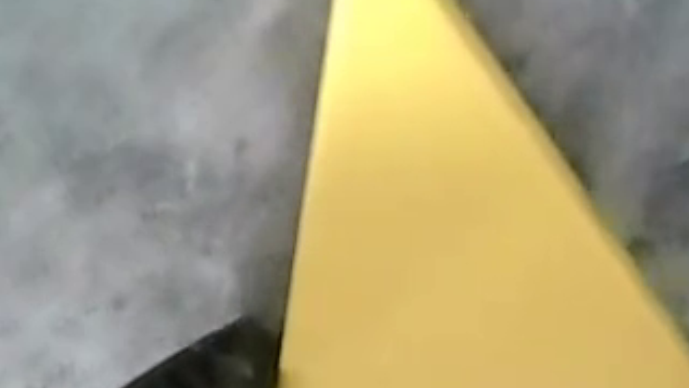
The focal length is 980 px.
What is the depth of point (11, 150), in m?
0.106
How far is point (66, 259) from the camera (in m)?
0.112
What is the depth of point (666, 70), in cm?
9.8
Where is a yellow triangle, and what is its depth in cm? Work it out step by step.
Location: (458, 300)
Edge pixels: (295, 249), (658, 300)
Apparent span = √((658 − 295)² + (300 − 249)²) = 367 px
Physical span ≈ 3.8 cm
Distance from the camera = focal length × physical span / apparent span = 980 × 3.8 / 367 = 10.1 cm
